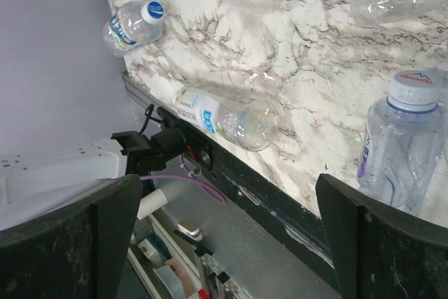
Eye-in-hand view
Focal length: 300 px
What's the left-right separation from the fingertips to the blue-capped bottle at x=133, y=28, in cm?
Maybe 16cm left.
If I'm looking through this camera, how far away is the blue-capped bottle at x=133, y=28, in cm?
47cm, roughly.
